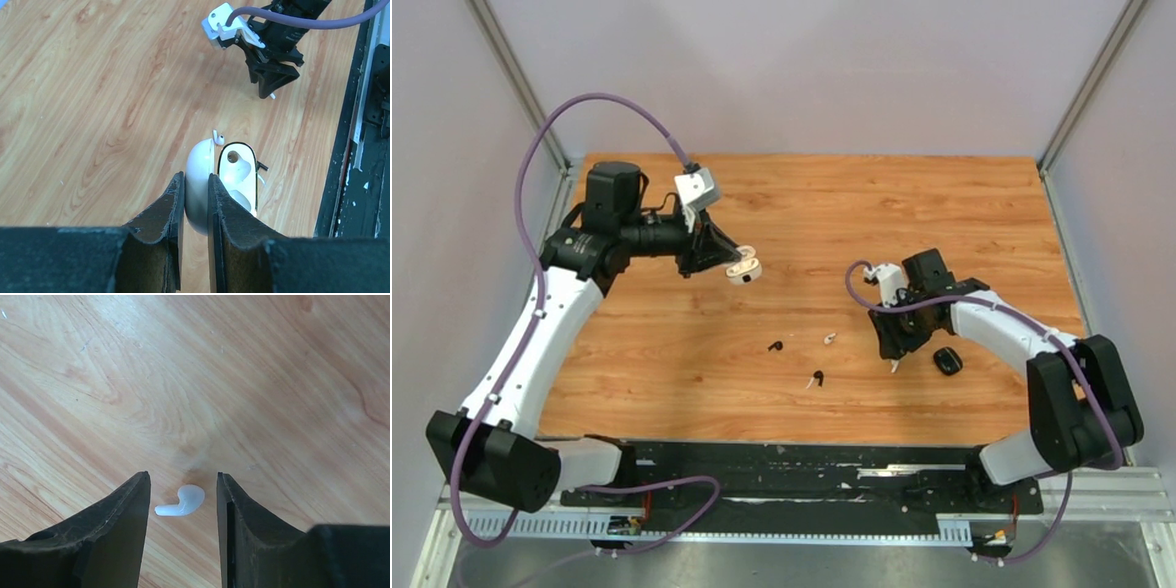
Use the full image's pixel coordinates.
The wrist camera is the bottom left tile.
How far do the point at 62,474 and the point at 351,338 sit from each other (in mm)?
176

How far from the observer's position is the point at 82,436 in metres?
0.176

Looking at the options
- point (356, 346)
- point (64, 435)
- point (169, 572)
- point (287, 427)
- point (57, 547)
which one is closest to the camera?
point (57, 547)

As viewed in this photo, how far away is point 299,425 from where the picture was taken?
0.495ft

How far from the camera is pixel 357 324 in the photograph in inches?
5.07

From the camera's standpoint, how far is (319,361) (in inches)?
5.40

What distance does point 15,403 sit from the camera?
0.575 feet

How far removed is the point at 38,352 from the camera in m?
0.160

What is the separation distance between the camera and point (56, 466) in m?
0.189

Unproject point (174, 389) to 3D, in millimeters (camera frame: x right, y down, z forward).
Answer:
(-11, -27, 155)

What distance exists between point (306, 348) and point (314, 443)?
0.047 m

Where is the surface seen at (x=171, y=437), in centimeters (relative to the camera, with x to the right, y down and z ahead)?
(-1.3, -0.2, 16.6)

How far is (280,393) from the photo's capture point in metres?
0.146

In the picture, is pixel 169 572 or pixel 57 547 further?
pixel 169 572

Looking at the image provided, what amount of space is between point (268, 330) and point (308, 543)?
121 mm

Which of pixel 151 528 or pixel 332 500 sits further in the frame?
pixel 151 528

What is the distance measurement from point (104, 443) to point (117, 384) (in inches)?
1.46

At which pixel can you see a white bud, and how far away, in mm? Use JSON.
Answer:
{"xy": [193, 498], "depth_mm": 173}
